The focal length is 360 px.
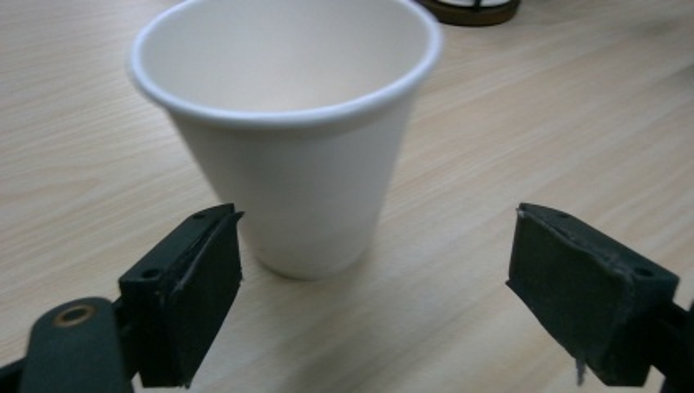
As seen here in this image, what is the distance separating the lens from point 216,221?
0.08m

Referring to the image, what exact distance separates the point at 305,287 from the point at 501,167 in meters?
0.13

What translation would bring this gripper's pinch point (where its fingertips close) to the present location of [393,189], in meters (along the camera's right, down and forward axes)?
(0.014, -0.011, 0.068)

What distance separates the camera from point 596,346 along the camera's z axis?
0.07m

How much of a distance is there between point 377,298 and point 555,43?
0.28m

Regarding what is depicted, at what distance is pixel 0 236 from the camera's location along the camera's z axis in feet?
0.50

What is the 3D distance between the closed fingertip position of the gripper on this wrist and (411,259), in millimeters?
49

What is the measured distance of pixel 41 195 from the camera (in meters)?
0.17

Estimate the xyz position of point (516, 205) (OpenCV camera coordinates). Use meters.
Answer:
(0.085, 0.004, 0.178)

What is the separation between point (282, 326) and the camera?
0.438 feet

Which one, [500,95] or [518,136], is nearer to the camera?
[518,136]

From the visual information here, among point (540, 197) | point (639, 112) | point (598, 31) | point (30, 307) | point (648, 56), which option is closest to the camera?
point (30, 307)

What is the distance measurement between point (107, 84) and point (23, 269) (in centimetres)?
13.7

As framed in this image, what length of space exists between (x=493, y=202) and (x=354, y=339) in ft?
0.32

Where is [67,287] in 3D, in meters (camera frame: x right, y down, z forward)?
(-0.109, 0.035, 0.138)

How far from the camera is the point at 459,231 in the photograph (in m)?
0.17

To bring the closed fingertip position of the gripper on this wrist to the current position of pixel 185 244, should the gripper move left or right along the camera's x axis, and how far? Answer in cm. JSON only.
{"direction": "left", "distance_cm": 4.3}

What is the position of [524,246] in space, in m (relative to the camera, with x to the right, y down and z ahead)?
(0.043, 0.012, 0.087)

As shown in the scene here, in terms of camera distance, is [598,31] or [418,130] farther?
[598,31]

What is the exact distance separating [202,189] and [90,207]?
50 mm

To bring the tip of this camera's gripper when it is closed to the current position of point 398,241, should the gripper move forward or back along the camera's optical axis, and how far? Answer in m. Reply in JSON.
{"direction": "forward", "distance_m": 0.047}

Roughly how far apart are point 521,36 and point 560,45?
0.105 feet

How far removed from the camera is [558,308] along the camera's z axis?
0.248 feet

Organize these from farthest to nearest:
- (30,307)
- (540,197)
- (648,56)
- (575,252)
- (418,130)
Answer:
(648,56), (418,130), (540,197), (30,307), (575,252)

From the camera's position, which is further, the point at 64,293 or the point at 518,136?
the point at 518,136

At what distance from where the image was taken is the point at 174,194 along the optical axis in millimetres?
171

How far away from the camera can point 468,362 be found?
0.420 ft
